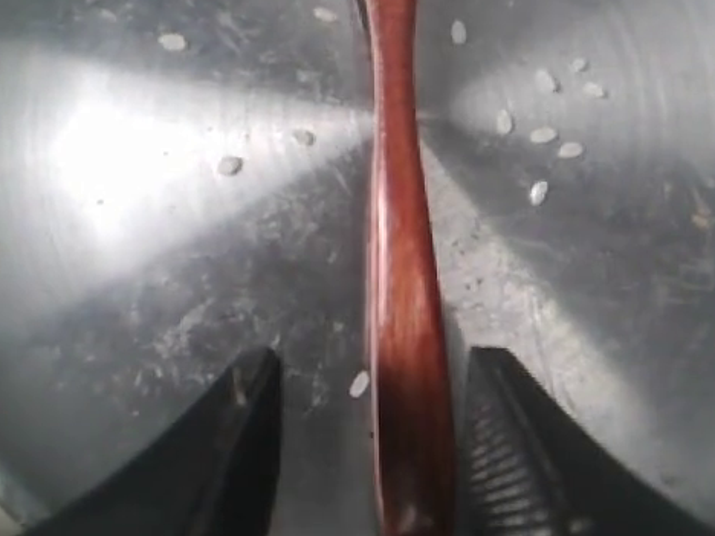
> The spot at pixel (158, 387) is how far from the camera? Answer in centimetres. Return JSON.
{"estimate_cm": 15}
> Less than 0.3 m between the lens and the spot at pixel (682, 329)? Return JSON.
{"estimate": true}
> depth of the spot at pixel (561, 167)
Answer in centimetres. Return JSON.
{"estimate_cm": 15}
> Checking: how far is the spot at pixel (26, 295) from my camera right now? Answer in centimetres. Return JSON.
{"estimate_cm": 14}
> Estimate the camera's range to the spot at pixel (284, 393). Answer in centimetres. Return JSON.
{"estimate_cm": 15}
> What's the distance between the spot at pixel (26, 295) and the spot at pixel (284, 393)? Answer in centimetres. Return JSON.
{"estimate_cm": 5}
